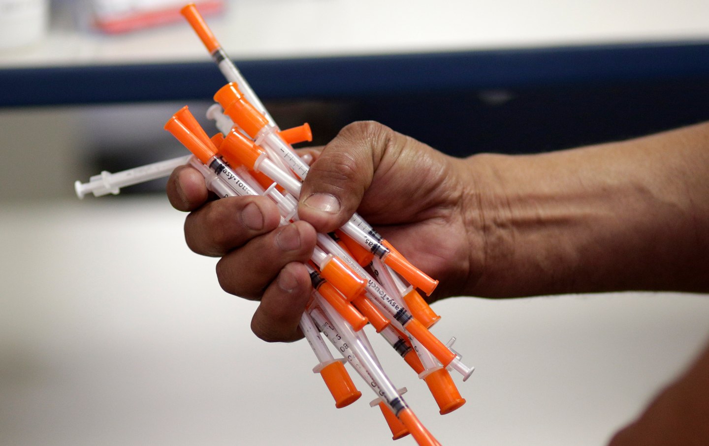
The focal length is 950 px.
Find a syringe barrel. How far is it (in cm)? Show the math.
Location: (367, 360)
Opposite edges: (321, 299), (402, 408)
Apparent span = √((402 - 321)² + (408 - 299)²) = 136 px
Real span ≈ 5.3 cm
Distance from the camera = focal length × real span / apparent span = 950 × 5.3 / 136 = 37.0 cm
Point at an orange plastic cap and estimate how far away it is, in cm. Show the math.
Location: (410, 272)
Opposite edges: (386, 255), (433, 289)
Apparent span = √((433 - 386)² + (289 - 255)²) = 58 px
Real span ≈ 2.3 cm
Distance from the camera = focal length × real span / apparent span = 950 × 2.3 / 58 = 37.7 cm
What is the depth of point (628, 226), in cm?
47.1
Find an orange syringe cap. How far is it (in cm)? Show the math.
Location: (240, 109)
Opposite edges: (220, 88), (259, 130)
Apparent span = √((259 - 220)² + (130 - 88)²) = 57 px
Real span ≈ 2.3 cm
Distance from the camera = focal length × real span / apparent span = 950 × 2.3 / 57 = 38.3 cm
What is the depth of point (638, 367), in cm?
50.0
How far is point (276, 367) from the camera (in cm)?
50.5
